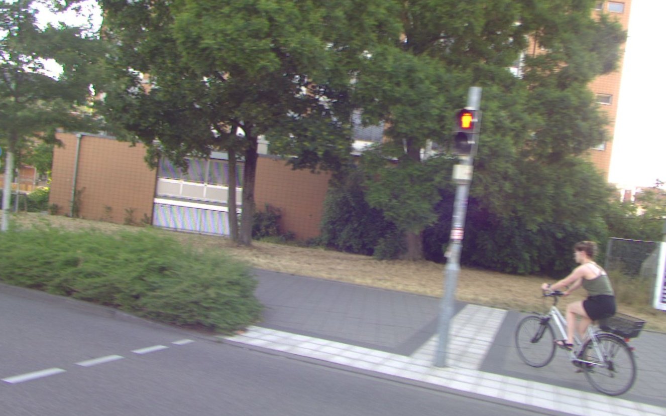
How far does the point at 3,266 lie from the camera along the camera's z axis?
832 centimetres

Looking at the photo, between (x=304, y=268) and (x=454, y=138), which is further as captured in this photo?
(x=304, y=268)

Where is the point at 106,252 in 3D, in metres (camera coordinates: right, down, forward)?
(-3.41, 0.66, 7.82)

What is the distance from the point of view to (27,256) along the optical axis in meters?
8.19

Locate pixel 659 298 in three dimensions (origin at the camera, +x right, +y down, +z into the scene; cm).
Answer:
(872, 232, 1241)

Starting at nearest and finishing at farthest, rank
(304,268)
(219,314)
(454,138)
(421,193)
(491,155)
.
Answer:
(454,138)
(219,314)
(491,155)
(421,193)
(304,268)

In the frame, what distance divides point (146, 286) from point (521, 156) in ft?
36.4

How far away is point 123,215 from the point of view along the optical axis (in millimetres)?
30251

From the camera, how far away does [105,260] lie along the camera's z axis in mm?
7553

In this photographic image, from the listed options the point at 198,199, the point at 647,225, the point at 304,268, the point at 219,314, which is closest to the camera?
the point at 219,314

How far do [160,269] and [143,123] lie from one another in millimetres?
9377

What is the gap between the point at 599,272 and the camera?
5645mm

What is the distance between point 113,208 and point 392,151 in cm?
2250

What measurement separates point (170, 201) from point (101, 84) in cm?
2094

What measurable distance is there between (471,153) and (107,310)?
218 inches

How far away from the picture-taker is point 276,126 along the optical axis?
42.5ft

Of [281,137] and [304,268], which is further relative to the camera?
[304,268]

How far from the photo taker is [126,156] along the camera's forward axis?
30452mm

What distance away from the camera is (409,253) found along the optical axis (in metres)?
18.4

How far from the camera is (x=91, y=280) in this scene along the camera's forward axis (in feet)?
25.5

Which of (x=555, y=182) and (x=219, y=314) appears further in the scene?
(x=555, y=182)

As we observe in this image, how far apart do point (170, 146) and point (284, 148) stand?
20.0 ft

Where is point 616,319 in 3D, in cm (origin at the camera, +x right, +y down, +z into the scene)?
(335, 127, 551)
